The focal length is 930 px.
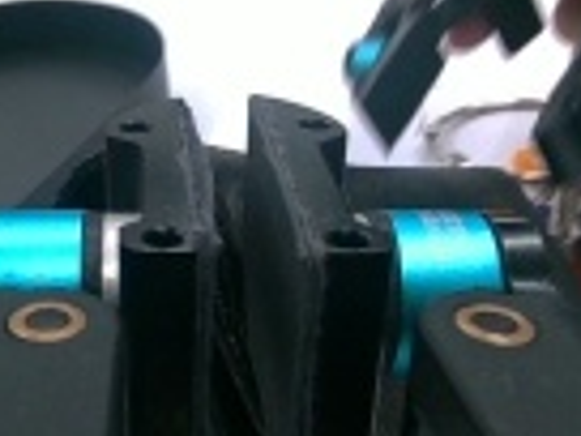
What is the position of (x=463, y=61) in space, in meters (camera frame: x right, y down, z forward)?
(0.080, -0.075, 0.459)

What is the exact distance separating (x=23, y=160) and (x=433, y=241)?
341mm

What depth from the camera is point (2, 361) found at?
66 millimetres

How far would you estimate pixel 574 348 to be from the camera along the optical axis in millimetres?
73

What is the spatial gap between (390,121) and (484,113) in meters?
0.136

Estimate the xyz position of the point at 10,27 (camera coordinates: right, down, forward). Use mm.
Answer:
(-149, -101, 475)

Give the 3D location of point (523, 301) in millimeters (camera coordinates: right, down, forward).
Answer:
(18, 7, 79)

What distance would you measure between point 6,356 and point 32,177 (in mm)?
337

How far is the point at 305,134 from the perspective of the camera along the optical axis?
0.103 metres

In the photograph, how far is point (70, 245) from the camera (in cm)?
8.6

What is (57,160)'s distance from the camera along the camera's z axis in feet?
1.312

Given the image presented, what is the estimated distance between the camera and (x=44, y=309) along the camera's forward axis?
0.073m

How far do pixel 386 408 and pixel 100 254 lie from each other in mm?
30

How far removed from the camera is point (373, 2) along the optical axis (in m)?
0.525

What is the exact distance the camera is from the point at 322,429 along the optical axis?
88 mm

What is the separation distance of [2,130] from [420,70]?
8.61 inches

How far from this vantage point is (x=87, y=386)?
64 mm
